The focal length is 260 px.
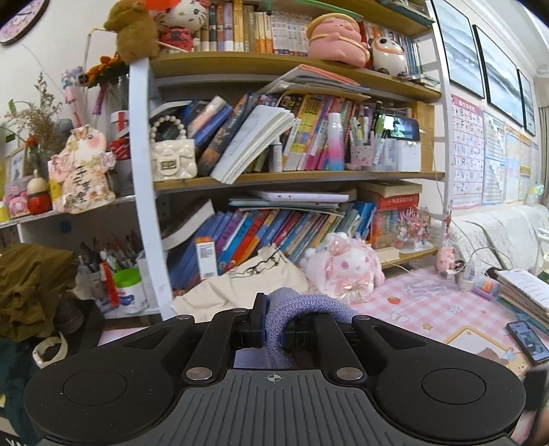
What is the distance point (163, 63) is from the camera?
1.441 ft

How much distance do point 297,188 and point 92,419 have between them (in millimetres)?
662

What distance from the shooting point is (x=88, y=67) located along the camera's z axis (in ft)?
1.658

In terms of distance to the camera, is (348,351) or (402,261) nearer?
(348,351)

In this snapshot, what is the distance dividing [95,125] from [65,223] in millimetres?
350

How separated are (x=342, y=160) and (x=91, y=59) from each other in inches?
33.82

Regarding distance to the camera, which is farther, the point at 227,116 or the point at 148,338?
the point at 227,116

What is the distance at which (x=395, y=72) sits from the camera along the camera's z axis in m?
0.581

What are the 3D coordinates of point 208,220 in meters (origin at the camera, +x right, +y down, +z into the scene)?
(-0.171, -0.041, 0.633)

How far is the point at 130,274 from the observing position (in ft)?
1.971

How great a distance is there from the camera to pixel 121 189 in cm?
54.0

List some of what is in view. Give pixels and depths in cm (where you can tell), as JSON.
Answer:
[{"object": "crowded wooden bookshelf", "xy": [292, 175], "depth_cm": 58.5}, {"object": "white-covered sofa", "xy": [508, 230]}, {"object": "white wall", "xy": [51, 57]}]

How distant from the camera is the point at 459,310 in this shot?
528 millimetres

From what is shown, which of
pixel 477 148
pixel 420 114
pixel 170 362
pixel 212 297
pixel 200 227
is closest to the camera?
pixel 170 362

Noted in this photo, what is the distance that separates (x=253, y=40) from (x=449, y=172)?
2.499 feet

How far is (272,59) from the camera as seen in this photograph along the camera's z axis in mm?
492

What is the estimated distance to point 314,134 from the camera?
645 mm

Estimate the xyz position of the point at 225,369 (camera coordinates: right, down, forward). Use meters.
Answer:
(-0.014, 0.036, 0.063)
